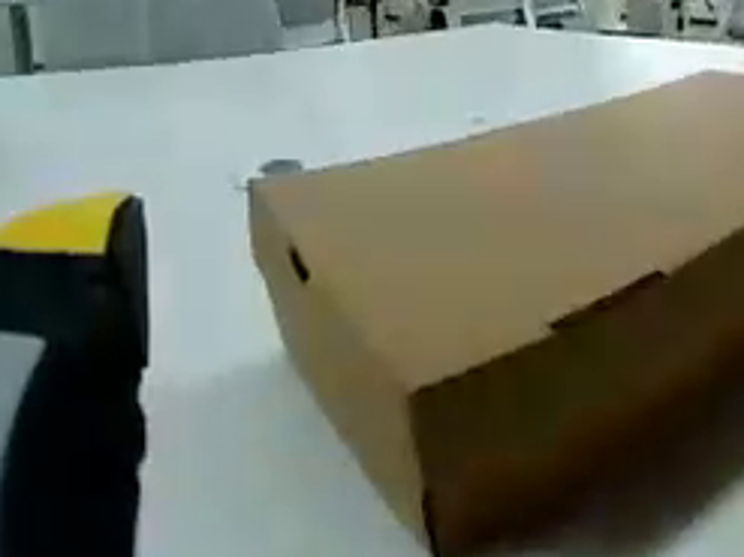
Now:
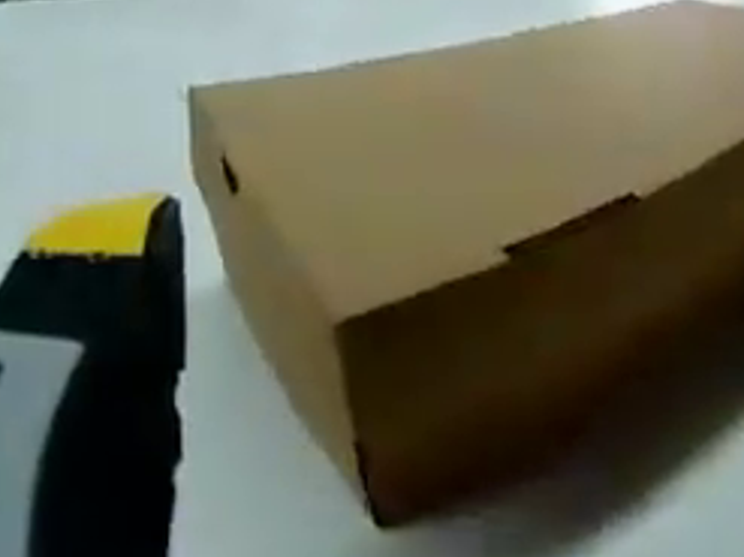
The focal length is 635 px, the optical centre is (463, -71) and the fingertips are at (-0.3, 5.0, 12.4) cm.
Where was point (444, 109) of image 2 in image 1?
[497, 199]
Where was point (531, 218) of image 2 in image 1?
[572, 294]
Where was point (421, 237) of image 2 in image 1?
[489, 318]
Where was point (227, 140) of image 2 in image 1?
[291, 230]
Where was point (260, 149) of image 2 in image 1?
[325, 237]
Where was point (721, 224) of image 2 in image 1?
out of view
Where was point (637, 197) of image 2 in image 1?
[664, 274]
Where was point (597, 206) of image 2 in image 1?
[627, 284]
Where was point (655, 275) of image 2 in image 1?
[687, 332]
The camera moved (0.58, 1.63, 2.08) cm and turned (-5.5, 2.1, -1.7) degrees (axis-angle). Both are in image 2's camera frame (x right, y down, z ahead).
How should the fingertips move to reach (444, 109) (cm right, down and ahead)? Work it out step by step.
Match in image 1: (497, 199)
Lens distortion: too large to triangulate
Depth ≈ 20.6 cm
Right of the camera ≈ -0.6 cm
Down from the camera ≈ 6.0 cm
Offset = (right, down, depth) - fingertips = (-0.6, 6.0, 20.6) - (-0.3, 5.0, 12.4) = (-0.3, 1.0, 8.2) cm
Between the fingers? no
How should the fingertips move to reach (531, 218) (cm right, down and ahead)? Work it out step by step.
Match in image 1: (572, 294)
Lens distortion: too large to triangulate
Depth ≈ 13.5 cm
Right of the camera ≈ 1.6 cm
Down from the camera ≈ 6.6 cm
Offset = (right, down, depth) - fingertips = (1.6, 6.6, 13.5) - (-0.3, 5.0, 12.4) = (1.9, 1.6, 1.1) cm
Between the fingers? maybe
